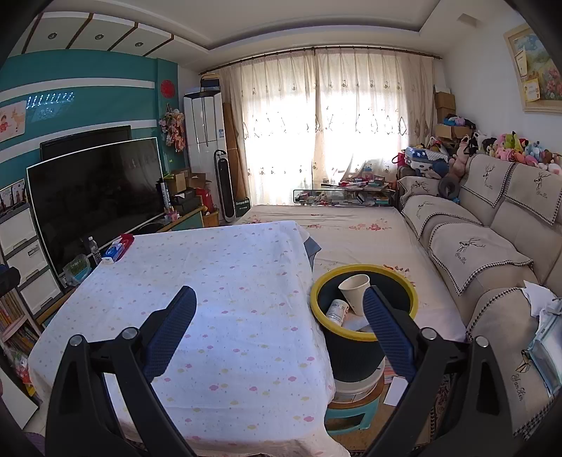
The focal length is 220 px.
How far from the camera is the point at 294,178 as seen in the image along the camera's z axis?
294.7cm

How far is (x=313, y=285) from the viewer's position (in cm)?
46.1

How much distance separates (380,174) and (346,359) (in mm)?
2722

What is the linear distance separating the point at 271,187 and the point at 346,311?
106.44 inches

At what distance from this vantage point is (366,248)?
1534mm

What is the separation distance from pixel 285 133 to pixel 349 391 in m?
2.887

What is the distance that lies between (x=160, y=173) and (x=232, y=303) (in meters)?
2.173

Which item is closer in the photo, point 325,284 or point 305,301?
point 305,301

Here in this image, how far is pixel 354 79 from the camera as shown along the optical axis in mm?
2170

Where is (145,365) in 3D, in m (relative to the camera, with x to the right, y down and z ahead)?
(-0.049, 0.050, 0.057)

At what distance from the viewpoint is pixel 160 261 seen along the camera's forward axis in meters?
0.512

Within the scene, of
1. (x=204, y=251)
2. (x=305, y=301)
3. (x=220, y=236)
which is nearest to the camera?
(x=305, y=301)

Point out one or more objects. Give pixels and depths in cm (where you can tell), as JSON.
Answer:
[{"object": "beige sofa", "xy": [491, 253]}, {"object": "small can", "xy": [336, 309], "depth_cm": 47.6}, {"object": "white paper cup", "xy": [355, 290], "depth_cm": 45.1}]

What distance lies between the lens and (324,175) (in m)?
2.872

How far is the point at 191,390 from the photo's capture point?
201 millimetres

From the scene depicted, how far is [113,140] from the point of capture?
143.7cm

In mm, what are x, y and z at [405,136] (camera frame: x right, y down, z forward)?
(1669, -1230, 2301)

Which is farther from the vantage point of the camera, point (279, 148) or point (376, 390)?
point (279, 148)
